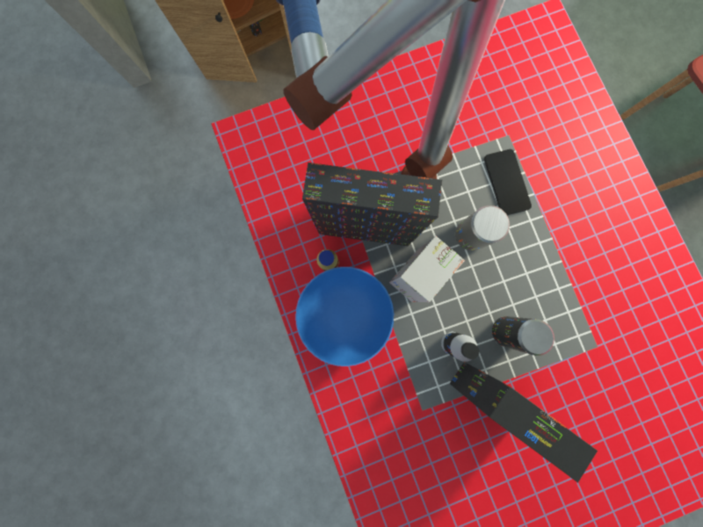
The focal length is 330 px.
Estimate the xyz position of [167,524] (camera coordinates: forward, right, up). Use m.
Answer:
(1.466, -0.816, -1.159)

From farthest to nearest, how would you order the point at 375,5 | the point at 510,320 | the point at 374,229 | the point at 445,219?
the point at 375,5, the point at 445,219, the point at 510,320, the point at 374,229

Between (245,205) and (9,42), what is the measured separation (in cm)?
209.5

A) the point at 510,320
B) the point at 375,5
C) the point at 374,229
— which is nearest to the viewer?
the point at 374,229

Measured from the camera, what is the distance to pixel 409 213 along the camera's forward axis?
19.15 inches

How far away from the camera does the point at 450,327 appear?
2.368ft

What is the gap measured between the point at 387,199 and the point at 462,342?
1.058 feet

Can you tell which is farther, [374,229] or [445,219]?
[445,219]

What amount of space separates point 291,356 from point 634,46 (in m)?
2.36

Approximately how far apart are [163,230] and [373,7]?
5.208 ft

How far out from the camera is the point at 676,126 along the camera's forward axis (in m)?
1.68

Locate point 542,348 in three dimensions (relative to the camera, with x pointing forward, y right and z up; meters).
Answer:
(0.597, 0.345, -0.153)

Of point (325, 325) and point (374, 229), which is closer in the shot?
point (374, 229)

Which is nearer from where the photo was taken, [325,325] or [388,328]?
[388,328]

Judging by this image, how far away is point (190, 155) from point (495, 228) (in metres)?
1.56

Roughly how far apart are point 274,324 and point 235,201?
63.5 centimetres

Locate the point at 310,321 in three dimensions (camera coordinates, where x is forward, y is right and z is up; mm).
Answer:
(698, -86, -123)

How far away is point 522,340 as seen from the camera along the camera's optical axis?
23.58 inches

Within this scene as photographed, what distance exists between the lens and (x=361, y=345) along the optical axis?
694 millimetres

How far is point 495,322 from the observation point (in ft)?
2.34

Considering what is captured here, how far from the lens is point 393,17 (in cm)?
32.4

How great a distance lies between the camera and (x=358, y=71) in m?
0.37

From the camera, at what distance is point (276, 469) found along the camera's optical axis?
1492mm
